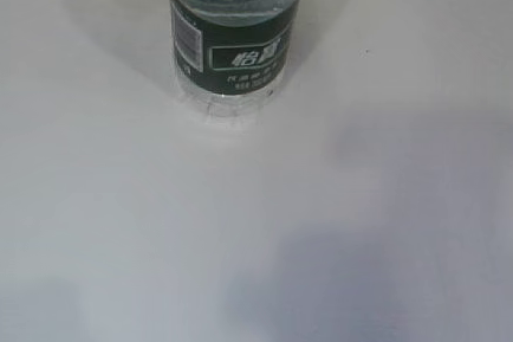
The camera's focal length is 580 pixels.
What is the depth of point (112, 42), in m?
0.341
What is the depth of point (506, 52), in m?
0.340
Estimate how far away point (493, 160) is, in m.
0.321
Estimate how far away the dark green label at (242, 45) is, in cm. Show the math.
Actual span ≈ 5.5 cm
Edges: (174, 41), (287, 49)
Span in pixels = √((287 − 174)² + (49 − 41)²) = 113 px
Distance from the camera = focal length × actual span ÷ span in pixels = 580 × 5.5 ÷ 113 = 28.2 cm
